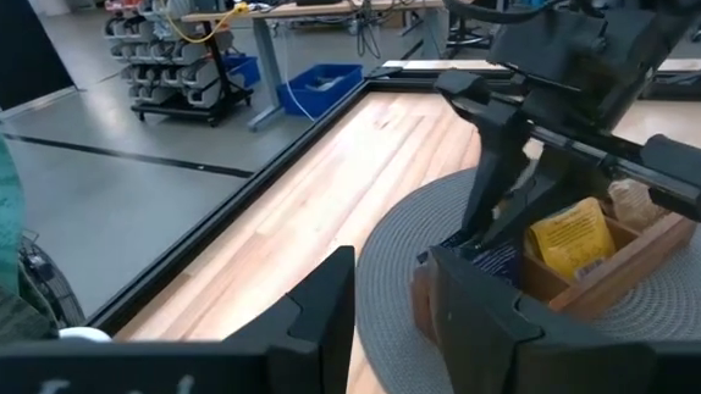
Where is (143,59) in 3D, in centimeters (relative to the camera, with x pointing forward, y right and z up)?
(295.3, -154.2, 103.0)

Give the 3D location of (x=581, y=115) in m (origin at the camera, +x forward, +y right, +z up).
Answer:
(0.230, 0.137, 0.048)

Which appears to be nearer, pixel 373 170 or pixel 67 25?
pixel 373 170

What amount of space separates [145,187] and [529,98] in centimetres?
254.0

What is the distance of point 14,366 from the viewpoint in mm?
34

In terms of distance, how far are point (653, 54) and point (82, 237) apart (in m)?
2.43

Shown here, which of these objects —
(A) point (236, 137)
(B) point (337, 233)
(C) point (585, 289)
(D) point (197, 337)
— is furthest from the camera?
(A) point (236, 137)

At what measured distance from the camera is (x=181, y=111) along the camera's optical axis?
10.043 ft

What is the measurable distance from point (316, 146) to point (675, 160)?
1.483 feet

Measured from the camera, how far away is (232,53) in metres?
3.28

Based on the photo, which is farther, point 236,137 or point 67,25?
point 67,25

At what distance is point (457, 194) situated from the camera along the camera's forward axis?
1.446 ft

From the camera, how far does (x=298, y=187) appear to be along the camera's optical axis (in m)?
0.51

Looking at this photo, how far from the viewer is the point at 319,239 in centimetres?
41.7

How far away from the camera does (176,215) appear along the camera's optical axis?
2088 millimetres

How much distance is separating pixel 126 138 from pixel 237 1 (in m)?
1.45

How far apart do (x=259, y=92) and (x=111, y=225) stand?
1.74 metres

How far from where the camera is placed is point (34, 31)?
12.793 feet

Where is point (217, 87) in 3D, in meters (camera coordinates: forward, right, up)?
(3.004, -1.002, 0.833)

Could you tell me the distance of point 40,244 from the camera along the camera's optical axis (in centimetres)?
207.1

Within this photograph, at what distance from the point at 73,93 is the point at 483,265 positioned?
210.97 inches

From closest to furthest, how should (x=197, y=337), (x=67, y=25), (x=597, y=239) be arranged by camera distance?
(x=597, y=239) → (x=197, y=337) → (x=67, y=25)

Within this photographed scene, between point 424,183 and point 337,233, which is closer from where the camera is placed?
point 337,233
